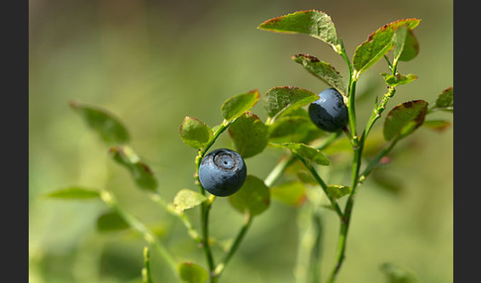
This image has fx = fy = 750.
> Taking 300mm as the threshold, is pixel (254, 205) beyond it from the camera?
nope
> Compare the depth of the green stem seen at (140, 230) and the ripe blueberry seen at (222, 172); which is closer to the camera? Reply in plain English.
Of the green stem seen at (140, 230) and the ripe blueberry seen at (222, 172), nearest the camera position is the ripe blueberry.
> Between the ripe blueberry seen at (222, 172) and pixel (253, 128), how far is it? Reply in plain English.
Measured in 3D, the distance from pixel (253, 128) to the ripe blueberry seen at (222, 172) is 11mm.
> How far from the camera would you say the green leaf seen at (305, 26) is? Reply in plain English.
From the lens, the green leaf seen at (305, 26) is about 126mm away.
> Need depth of pixel (249, 211) from the camera. Reply in plain English.
Pixel (249, 211) lies at roughly 141mm from the camera.
> From where this photo was taken, how far away is pixel (410, 122)? Reply in plain English.
Along the camera's viewing axis, pixel (410, 122) is 136mm out.
> What's the camera's distance to pixel (253, 128)? Reply in plain English.
Judging by eye, pixel (253, 128) is 127mm from the camera.
